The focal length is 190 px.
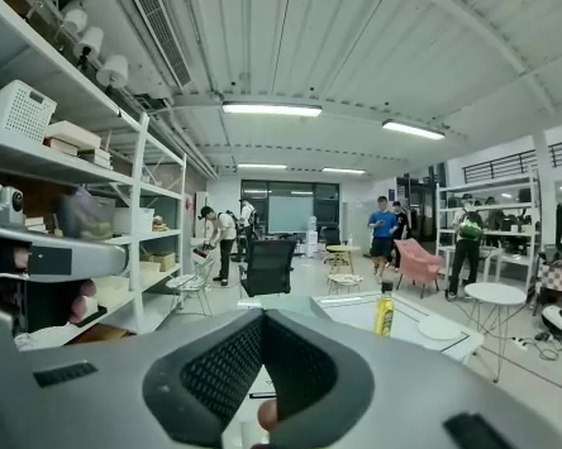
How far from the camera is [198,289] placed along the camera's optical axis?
177.3cm

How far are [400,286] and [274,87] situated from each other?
3766 mm

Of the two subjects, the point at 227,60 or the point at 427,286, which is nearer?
the point at 227,60

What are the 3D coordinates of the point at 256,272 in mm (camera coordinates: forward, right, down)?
(1893, -246, 490)

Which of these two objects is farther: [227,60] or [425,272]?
[425,272]

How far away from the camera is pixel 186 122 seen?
2.893 m

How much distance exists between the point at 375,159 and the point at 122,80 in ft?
16.828

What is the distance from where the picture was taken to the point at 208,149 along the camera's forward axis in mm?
4062

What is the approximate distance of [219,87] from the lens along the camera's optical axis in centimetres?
206.9

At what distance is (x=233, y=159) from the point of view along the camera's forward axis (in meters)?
4.525

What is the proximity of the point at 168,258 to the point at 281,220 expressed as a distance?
3416mm

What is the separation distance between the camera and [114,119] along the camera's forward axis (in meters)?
0.925

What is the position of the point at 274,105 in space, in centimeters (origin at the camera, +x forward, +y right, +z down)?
(198.3, -6.1, -137.8)

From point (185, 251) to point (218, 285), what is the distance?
0.992 m

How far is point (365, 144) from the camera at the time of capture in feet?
12.528

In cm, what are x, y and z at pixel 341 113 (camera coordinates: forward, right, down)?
(244.3, 88.3, -157.7)

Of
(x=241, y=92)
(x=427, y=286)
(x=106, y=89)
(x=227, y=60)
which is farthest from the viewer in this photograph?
(x=427, y=286)

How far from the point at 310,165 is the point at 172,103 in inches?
137.45

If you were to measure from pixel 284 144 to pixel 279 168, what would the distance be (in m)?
0.842

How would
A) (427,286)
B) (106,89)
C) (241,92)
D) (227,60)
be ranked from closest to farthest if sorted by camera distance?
(106,89) < (227,60) < (241,92) < (427,286)

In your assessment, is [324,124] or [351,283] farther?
[324,124]

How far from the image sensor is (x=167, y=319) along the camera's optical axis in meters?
1.870

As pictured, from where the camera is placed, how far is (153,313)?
1653 mm
